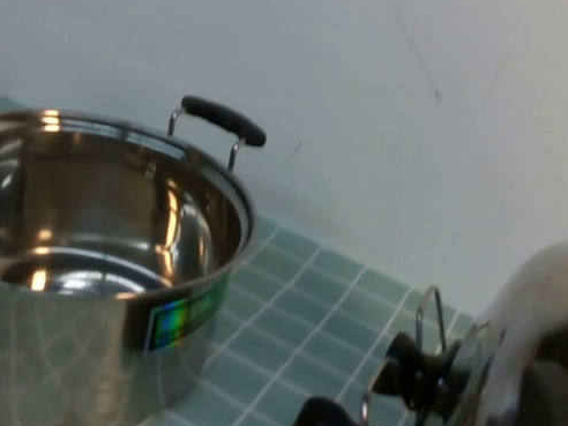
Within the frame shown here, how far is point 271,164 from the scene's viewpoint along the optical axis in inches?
28.53

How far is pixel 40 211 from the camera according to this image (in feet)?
1.86

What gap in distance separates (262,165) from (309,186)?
57 mm

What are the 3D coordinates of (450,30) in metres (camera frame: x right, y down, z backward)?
(0.138, -0.151, -0.585)

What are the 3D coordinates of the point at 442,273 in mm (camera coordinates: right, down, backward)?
(155, 59, -680)

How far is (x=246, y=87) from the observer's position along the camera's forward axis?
700 millimetres

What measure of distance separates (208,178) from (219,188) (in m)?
0.02

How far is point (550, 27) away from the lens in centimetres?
54.8

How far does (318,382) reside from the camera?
1.789ft

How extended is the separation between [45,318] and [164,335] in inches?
2.87

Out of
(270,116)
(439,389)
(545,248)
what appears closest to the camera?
(439,389)

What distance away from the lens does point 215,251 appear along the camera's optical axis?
20.79 inches

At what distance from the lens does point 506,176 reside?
2.012ft

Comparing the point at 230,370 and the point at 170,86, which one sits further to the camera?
the point at 170,86

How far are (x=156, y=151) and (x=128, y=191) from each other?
4.3cm

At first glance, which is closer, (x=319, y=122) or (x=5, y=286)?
(x=5, y=286)

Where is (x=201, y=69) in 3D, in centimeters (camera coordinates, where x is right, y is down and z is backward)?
(-8.4, -14.5, -71.6)

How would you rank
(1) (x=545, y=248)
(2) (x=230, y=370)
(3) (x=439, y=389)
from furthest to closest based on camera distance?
1. (1) (x=545, y=248)
2. (2) (x=230, y=370)
3. (3) (x=439, y=389)

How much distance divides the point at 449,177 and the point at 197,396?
301 mm

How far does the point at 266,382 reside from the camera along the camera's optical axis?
0.53m

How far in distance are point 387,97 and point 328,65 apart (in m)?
0.06

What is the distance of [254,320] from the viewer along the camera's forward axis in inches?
23.38

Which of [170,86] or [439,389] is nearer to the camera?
[439,389]
